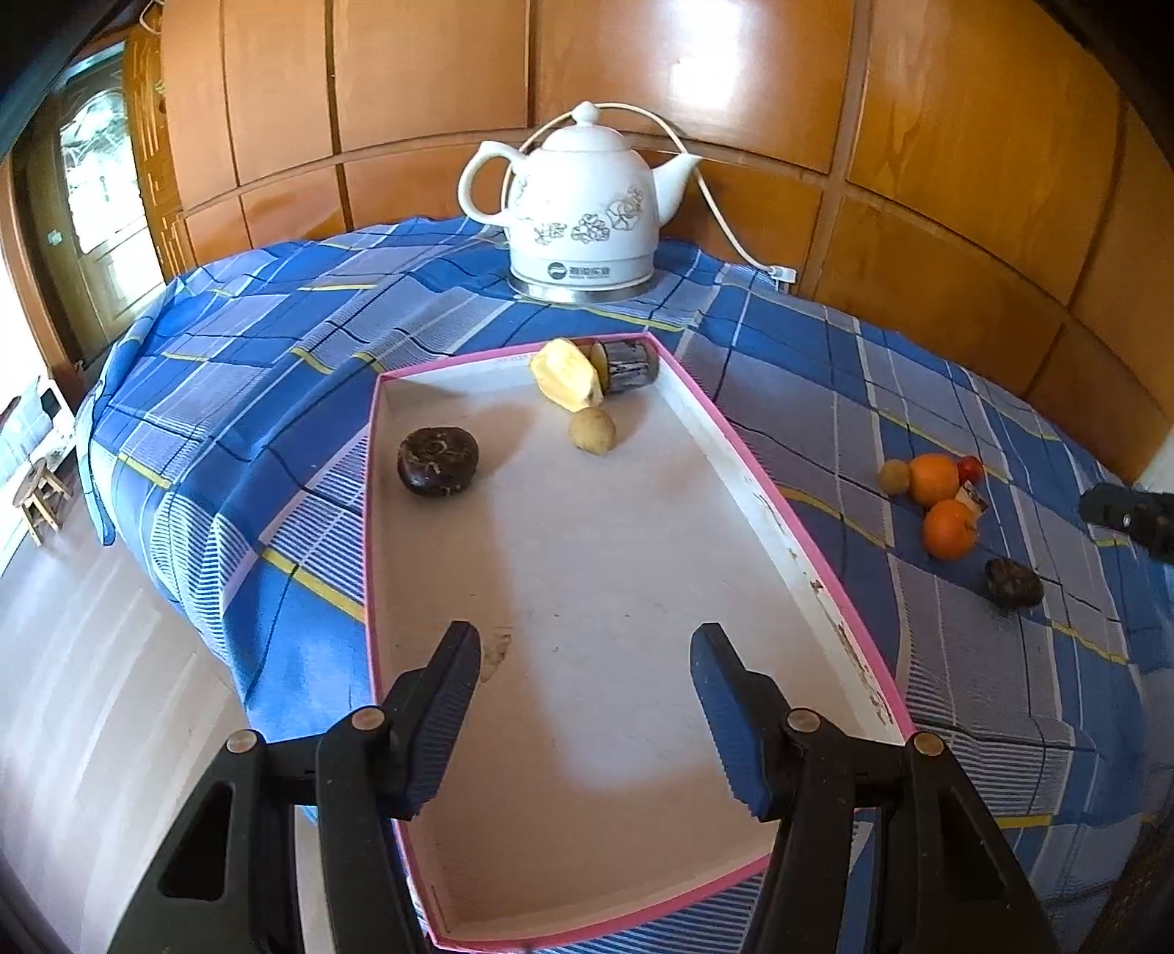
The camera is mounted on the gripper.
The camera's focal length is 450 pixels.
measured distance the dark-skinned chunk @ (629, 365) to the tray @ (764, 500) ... 12.2 cm
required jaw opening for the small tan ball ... 2.5 cm
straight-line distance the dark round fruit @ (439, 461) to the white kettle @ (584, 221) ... 26.4 cm
